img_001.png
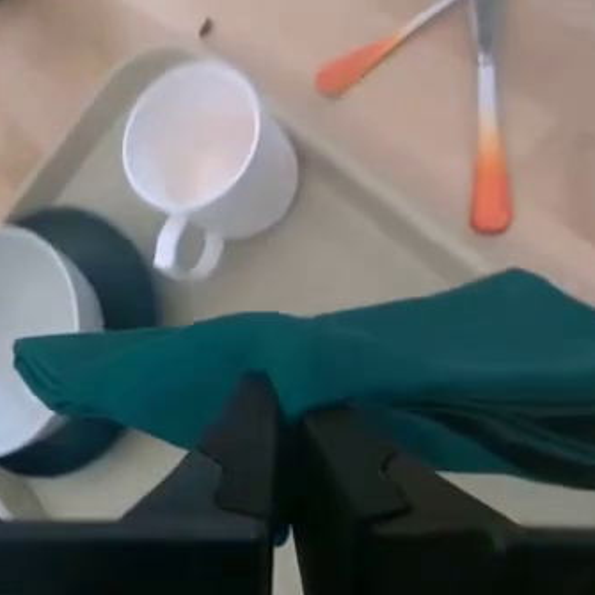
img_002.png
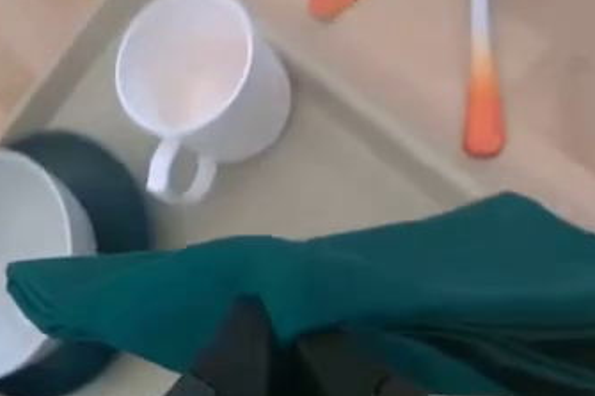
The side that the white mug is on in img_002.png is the left.
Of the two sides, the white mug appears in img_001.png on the left.
